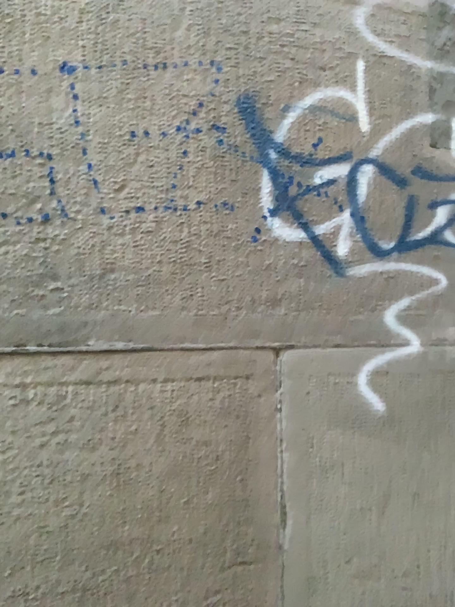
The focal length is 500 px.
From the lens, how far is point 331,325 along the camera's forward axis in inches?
46.5

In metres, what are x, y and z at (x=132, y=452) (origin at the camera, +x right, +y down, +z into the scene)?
(-0.20, 0.33, 1.05)

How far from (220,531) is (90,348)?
49cm

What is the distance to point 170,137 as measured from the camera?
1.10 meters

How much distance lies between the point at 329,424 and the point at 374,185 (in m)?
0.59

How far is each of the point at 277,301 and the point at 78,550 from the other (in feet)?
2.19

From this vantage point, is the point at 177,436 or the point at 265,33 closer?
the point at 177,436

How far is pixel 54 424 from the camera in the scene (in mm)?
1016

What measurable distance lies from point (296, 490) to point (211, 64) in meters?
0.99

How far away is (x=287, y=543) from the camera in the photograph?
1128mm

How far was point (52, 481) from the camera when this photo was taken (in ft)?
3.31

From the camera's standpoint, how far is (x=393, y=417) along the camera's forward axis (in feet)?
3.97

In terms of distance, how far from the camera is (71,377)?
1.03 metres

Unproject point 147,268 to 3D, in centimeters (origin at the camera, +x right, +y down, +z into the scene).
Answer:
(-17, -6, 107)

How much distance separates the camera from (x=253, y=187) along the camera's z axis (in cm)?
114

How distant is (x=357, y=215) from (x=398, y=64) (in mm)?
403

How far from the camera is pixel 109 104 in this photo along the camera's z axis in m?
1.07

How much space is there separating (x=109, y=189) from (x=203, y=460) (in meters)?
0.62

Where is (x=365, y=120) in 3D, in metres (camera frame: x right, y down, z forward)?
(0.34, -0.43, 1.22)
